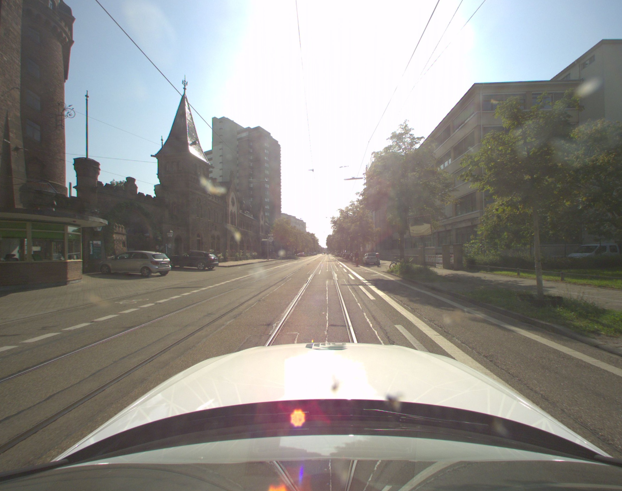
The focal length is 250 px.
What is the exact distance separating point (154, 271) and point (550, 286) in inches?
809

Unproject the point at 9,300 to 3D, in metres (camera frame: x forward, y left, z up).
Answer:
(9.17, 10.50, -1.89)

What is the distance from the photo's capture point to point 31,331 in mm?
5525

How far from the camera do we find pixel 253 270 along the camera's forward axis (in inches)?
908

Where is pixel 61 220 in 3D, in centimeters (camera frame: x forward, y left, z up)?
(1152, 1094, 110)

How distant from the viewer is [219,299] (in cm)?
843

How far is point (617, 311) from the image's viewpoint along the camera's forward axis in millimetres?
5371

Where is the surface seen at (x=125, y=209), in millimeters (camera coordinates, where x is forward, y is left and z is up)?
(20167, 14418, 2792)

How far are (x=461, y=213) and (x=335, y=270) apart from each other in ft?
76.5

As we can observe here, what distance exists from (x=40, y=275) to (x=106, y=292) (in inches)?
117

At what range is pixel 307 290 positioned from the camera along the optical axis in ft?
33.3

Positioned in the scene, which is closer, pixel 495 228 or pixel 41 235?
pixel 41 235

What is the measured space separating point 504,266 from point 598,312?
11372 millimetres

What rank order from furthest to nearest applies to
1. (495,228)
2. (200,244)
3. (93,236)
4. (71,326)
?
(200,244) > (93,236) > (495,228) > (71,326)

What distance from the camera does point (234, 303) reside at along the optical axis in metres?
7.67

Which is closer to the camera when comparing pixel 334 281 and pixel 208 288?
pixel 208 288

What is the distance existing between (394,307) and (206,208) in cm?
2948

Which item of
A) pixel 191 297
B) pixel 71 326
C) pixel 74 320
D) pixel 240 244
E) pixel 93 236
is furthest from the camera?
pixel 240 244

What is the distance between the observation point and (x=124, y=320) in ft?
20.5

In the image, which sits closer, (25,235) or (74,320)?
(74,320)

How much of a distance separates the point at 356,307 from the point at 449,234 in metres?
37.3

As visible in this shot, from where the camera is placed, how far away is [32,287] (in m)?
11.0

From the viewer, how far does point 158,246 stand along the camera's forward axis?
2320cm
